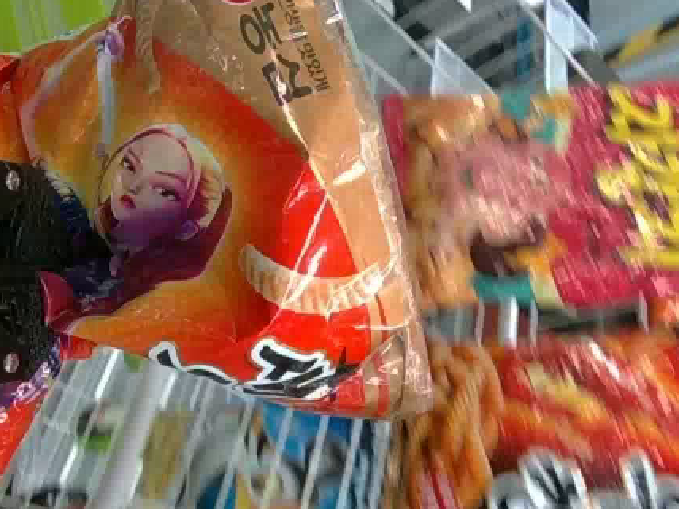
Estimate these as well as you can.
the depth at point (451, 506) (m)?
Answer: about 0.315 m
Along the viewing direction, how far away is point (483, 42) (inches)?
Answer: about 86.8 in
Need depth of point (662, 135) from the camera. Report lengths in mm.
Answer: about 385 mm
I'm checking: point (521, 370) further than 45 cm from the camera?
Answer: nope
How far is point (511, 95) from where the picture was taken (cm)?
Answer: about 41.5 cm
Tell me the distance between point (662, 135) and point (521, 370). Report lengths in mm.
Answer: about 168 mm
